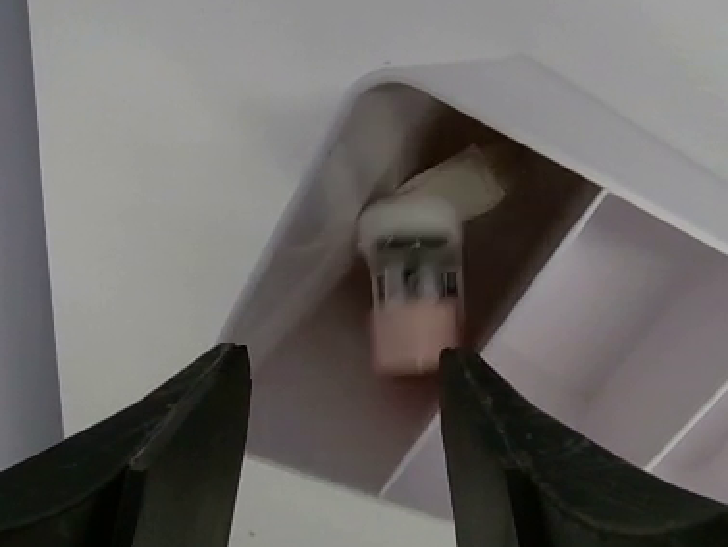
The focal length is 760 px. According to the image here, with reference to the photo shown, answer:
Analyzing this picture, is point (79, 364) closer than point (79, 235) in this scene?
No

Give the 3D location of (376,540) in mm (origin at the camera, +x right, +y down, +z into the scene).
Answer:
(5, 117, 329)

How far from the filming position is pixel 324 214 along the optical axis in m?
0.162

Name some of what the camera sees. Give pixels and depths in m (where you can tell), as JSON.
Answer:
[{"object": "pinkish eraser", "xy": [415, 309]}, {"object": "white box", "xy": [309, 218], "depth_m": 0.156}]

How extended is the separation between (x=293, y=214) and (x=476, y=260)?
13.6cm

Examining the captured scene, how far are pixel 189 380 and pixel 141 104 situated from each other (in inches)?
8.12

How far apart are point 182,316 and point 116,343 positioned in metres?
0.041

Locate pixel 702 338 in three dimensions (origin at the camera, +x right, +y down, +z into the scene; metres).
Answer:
(0.094, 0.018, 0.207)

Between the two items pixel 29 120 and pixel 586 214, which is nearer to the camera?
pixel 586 214

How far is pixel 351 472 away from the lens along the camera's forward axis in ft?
0.581

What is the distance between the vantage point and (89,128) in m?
0.311

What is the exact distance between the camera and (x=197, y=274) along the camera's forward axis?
31.6cm

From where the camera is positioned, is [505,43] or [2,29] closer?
[505,43]

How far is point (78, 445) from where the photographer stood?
0.305 feet

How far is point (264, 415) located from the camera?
17.2 centimetres

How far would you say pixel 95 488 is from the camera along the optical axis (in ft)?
0.255

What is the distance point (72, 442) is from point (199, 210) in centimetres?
21.9

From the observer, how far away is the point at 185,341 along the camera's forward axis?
33.0cm
